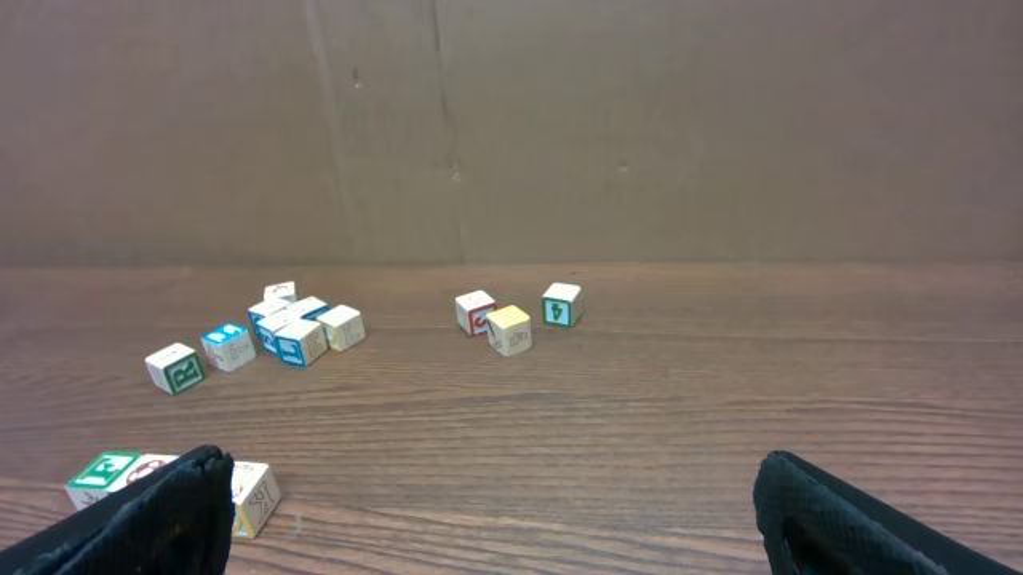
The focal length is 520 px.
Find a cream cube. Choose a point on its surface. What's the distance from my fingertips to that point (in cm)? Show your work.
Where the fingertips would meet: at (506, 475), depth ≈ 9.5 cm
Cream cube: at (509, 334), depth ≈ 45.1 cm
Forward = object depth − fingertip depth = 45.1 − 9.5 = 35.6 cm
Right of the fingertips ≈ 0.2 cm
Down from the fingertips ≈ 0.8 cm
Distance = √(forward² + right² + down²) = √(35.6² + 0.2² + 0.8²) = 35.6 cm
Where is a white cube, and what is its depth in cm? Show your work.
Location: (473, 304)
Edges: (476, 291), (476, 334)
Size in the image = 334 − 291 = 43 px
Real size ≈ 4.2 cm
Distance = focal length × real size / size in the image = 520 × 4.2 / 43 = 50.8 cm
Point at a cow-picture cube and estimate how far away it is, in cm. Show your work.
Location: (229, 345)
Edges: (219, 326), (239, 365)
Size in the image = √((239 − 219)² + (365 − 326)²) = 44 px
Real size ≈ 4.0 cm
Distance = focal length × real size / size in the image = 520 × 4.0 / 44 = 47.3 cm
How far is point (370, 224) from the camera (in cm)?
65.6
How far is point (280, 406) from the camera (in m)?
0.42
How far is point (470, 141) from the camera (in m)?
0.59
